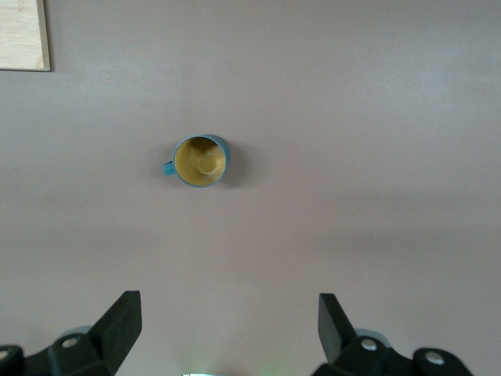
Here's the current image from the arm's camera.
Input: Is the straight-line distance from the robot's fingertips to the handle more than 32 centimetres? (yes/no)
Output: Yes
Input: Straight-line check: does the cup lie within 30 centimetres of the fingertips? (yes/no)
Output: No
